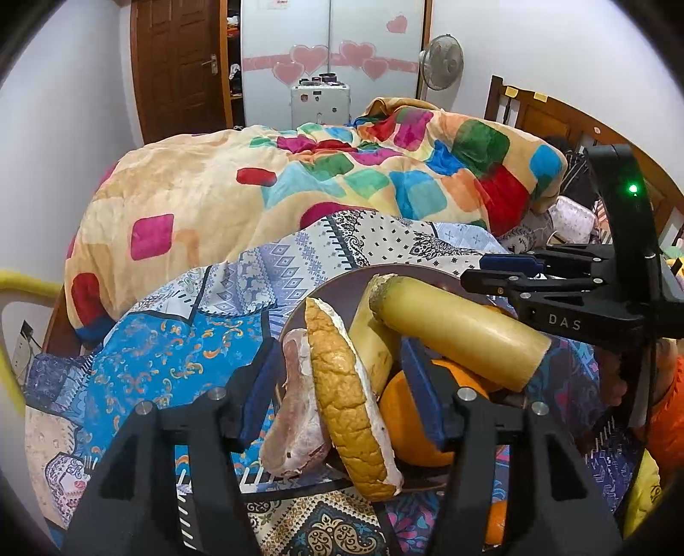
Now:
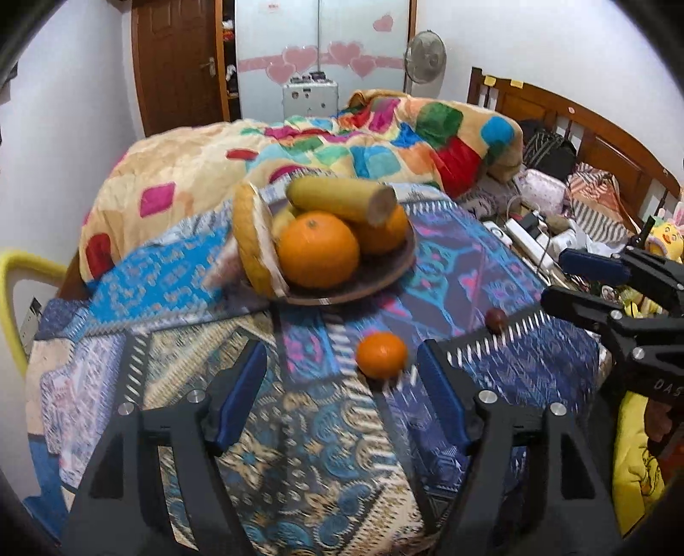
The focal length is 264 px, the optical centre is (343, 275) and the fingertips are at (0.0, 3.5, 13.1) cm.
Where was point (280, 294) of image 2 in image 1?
[397, 493]
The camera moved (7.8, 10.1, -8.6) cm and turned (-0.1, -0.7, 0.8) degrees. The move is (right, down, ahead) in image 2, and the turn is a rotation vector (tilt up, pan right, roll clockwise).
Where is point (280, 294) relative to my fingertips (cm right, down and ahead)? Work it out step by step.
Match in image 1: (397, 493)
Lens distortion: too large to triangulate
Depth by eye ≈ 18.9 cm
Right of the camera = (x - centre x) · depth / focal length = (280 - 343) · 18.9 / 264 = -4.5 cm
Down from the camera = (y - centre y) · depth / focal length = (294 - 275) · 18.9 / 264 = 1.4 cm
From the fingertips = (right, down, depth) - fingertips = (-4.5, 1.4, 18.9) - (0.0, 3.5, 13.1) = (-4.5, -2.1, 5.8) cm
Is that point where the fingertips would close? no
